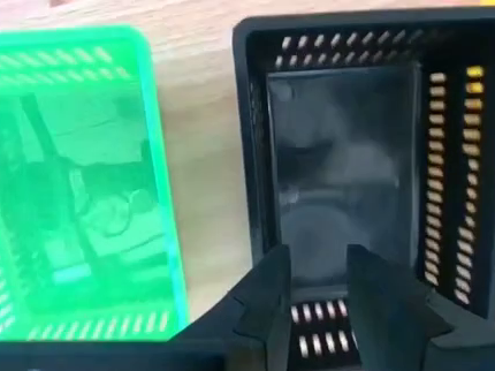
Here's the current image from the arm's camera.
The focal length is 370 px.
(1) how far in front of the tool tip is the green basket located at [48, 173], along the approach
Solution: 10.0 cm
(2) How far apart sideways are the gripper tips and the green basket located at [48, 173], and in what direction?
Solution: left by 13.8 cm
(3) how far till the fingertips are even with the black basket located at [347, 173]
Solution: 10.7 cm
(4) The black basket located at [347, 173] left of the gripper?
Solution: nope
